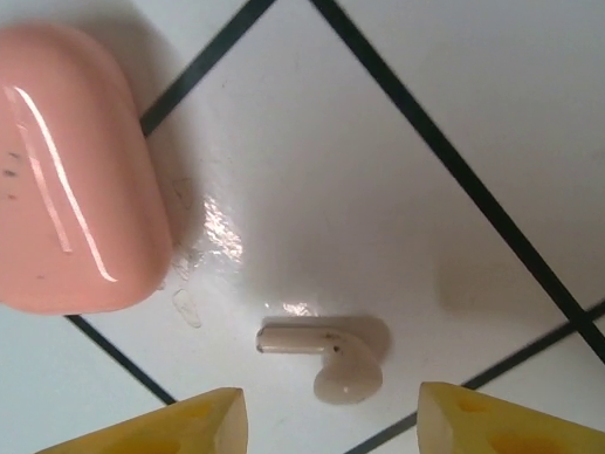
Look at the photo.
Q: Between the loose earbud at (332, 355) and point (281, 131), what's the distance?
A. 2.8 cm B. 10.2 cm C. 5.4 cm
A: C.
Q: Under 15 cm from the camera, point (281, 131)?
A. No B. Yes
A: B.
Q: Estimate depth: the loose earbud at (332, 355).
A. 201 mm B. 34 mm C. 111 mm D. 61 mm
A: C.
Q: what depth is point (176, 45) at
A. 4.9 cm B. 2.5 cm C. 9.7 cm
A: C.
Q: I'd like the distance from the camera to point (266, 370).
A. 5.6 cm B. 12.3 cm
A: B.
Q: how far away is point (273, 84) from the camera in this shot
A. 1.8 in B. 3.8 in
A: B.
